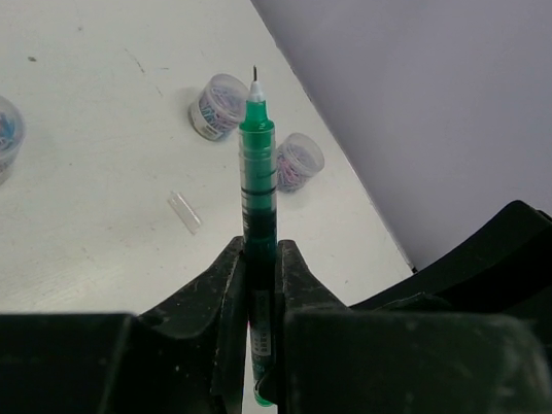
- point [183, 41] distance to camera: 21 inches
- point [453, 27] camera depth: 22 inches
- closest to lens, point [517, 11] or point [470, 273]: point [470, 273]
- point [160, 227] depth: 15 inches
